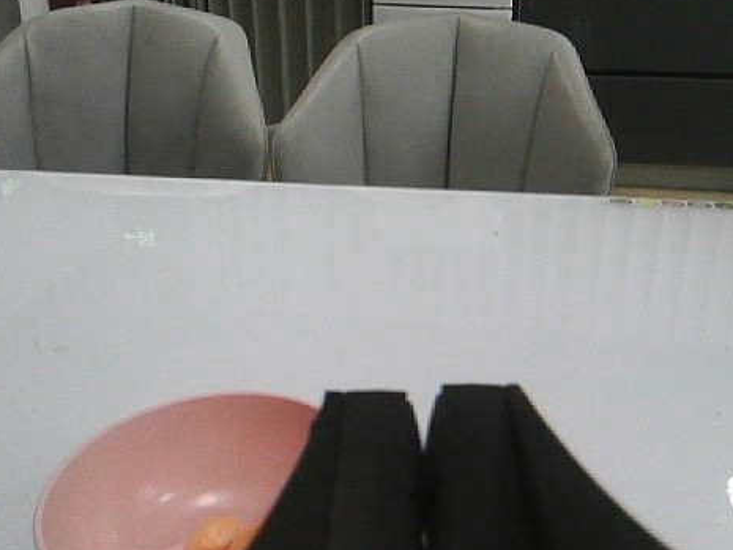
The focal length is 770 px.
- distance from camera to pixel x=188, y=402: 15.2 in
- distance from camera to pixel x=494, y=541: 3.3 in
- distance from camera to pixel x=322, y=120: 43.8 in
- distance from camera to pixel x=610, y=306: 24.2 in
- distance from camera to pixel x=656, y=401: 19.4 in
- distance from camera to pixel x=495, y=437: 4.1 in
